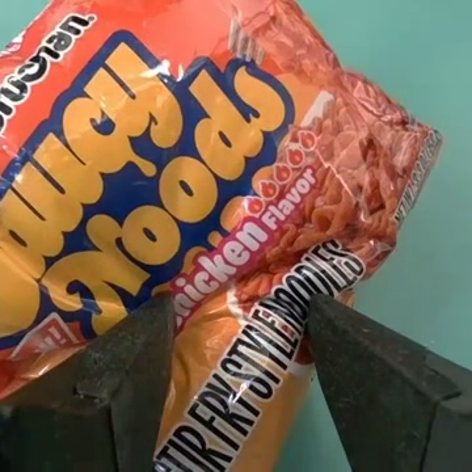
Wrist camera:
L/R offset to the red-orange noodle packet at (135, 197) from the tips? 2.6 centimetres to the left, more or less.
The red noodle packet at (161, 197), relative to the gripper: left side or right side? Left.
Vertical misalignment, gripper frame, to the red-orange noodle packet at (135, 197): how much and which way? Should be 3.1 centimetres up.
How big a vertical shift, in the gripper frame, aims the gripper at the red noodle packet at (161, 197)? Nudge it 3.0 centimetres up.
